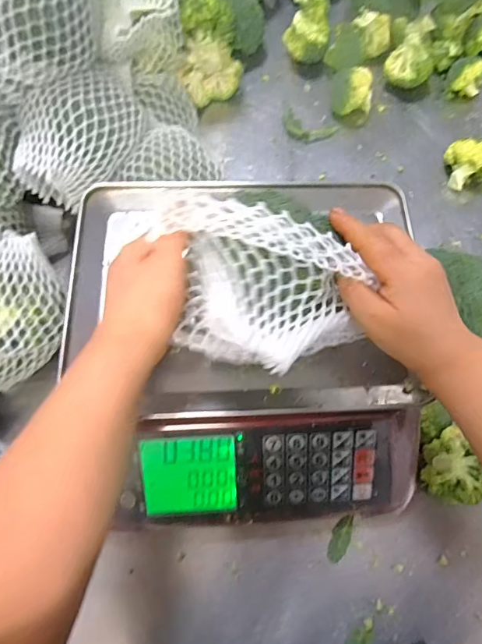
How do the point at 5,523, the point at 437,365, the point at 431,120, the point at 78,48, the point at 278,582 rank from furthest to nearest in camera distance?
the point at 431,120 > the point at 78,48 > the point at 278,582 > the point at 437,365 > the point at 5,523

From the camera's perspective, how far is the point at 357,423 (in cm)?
39.7

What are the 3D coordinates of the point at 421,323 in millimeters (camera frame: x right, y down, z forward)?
(128, 2, 300)

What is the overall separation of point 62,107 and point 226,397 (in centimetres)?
35.3

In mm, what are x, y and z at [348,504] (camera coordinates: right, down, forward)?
(110, 185, 429)

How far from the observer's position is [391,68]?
2.230ft

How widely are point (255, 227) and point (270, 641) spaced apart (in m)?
0.385

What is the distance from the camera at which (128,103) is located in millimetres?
519

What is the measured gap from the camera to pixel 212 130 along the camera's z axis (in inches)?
26.70

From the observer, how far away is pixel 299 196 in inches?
18.16

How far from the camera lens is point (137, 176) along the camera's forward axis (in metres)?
0.522

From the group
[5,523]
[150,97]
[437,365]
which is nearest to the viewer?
[5,523]

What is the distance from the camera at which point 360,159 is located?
2.128 feet

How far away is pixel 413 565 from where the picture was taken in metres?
0.431

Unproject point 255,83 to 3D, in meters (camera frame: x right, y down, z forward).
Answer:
(0.026, -0.377, 0.707)

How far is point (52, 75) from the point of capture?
483 millimetres

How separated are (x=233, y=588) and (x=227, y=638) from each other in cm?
4.2

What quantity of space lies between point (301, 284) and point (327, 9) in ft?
2.109

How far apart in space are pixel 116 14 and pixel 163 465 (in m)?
0.478

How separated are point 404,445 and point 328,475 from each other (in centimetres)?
8.0

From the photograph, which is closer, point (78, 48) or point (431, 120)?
point (78, 48)

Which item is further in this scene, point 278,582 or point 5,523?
point 278,582

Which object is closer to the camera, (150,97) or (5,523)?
(5,523)
